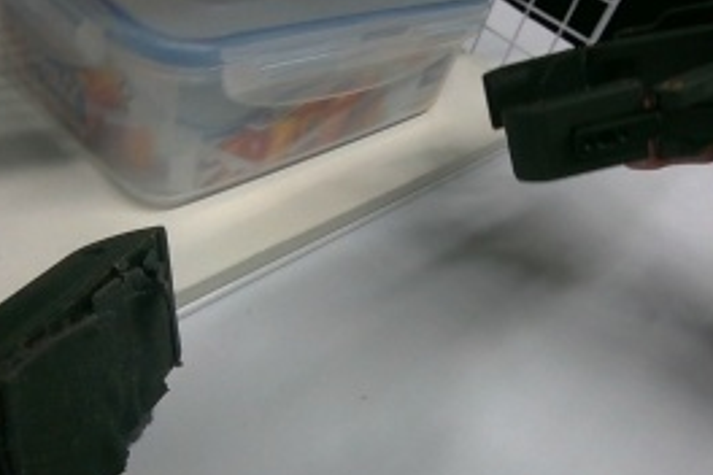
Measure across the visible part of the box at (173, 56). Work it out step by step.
True size ≈ 19.0 cm
Endpoints: (1, 56), (455, 56)
Size in the image = 455 - 1 = 454 px
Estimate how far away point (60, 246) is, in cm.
18.3
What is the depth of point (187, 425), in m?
0.17
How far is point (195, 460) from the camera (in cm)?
16.5
